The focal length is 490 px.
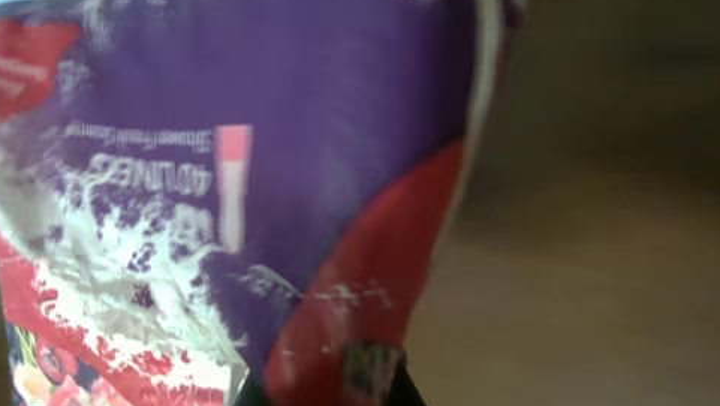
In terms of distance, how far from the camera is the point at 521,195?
0.22 meters

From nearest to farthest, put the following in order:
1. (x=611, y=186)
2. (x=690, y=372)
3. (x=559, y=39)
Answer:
(x=690, y=372)
(x=611, y=186)
(x=559, y=39)

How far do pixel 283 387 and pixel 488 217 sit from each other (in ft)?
0.55

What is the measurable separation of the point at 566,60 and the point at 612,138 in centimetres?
4.0

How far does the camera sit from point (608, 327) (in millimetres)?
193

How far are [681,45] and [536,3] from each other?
0.06m

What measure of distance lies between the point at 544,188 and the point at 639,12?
0.258 ft

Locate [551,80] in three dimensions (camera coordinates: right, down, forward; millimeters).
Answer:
(83, -54, 220)

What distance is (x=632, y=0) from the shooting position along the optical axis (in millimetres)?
207

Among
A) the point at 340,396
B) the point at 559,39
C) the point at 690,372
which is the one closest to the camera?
the point at 340,396

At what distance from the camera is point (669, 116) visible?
0.635 feet

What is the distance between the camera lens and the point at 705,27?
0.19 meters

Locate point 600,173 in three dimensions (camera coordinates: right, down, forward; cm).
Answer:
(9.6, -1.2, 20.3)

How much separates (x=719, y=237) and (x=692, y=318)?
3.0 centimetres

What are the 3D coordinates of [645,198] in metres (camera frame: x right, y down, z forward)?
(0.107, -0.002, 0.193)

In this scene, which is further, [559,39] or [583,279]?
[559,39]

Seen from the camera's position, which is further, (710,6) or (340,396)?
(710,6)

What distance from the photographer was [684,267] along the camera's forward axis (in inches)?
7.22

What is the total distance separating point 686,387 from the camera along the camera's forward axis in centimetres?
17.8

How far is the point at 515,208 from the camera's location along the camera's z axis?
0.722 feet

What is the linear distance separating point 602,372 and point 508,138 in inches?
4.03

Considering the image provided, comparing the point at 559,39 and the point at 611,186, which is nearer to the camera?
the point at 611,186

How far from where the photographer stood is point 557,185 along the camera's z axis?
21.2 centimetres
